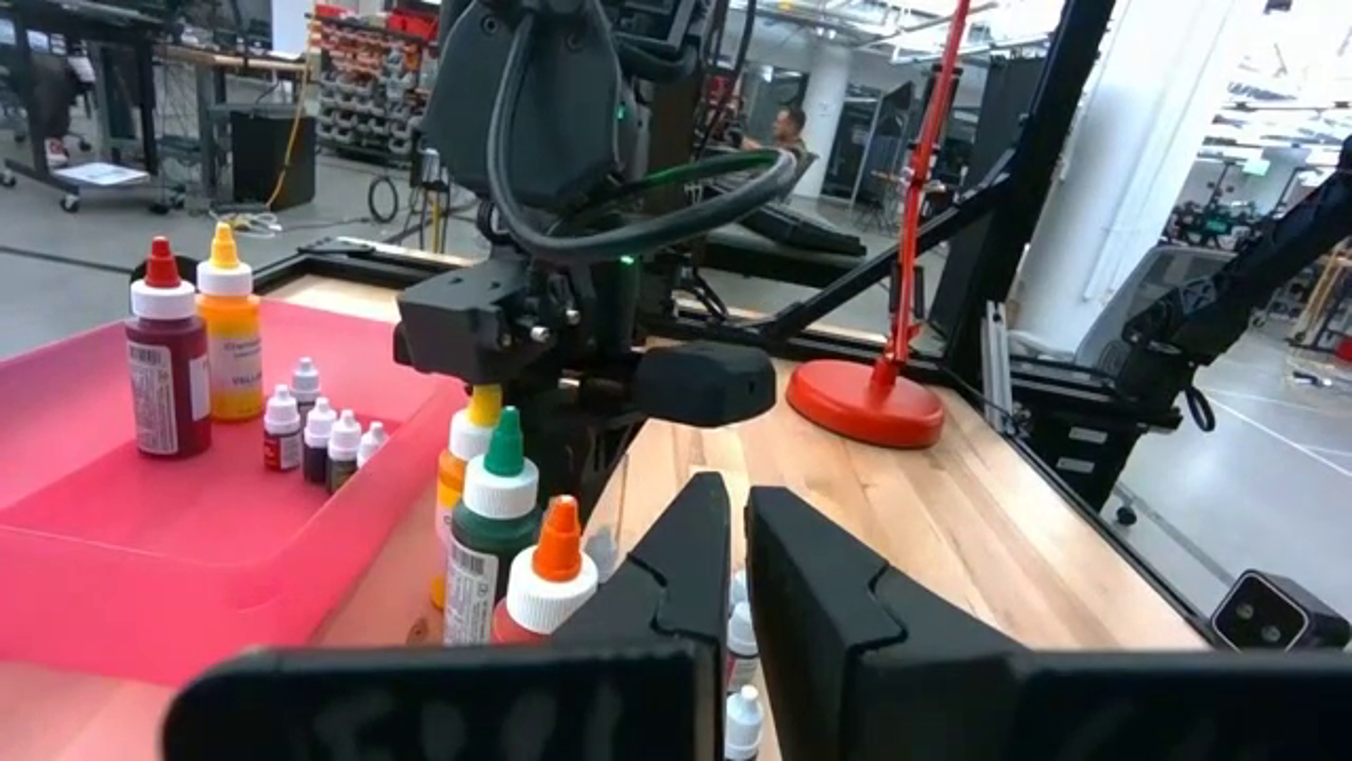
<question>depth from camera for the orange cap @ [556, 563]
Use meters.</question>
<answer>It's roughly 0.211 m from the lens.</answer>
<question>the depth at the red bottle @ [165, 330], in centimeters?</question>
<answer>About 36.4 cm from the camera.</answer>
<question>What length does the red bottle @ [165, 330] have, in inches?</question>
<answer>4.9 in.</answer>
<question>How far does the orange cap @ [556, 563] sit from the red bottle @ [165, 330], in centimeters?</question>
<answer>roughly 29.6 cm</answer>
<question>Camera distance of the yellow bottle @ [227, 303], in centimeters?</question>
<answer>I'd say 40.8 cm.</answer>
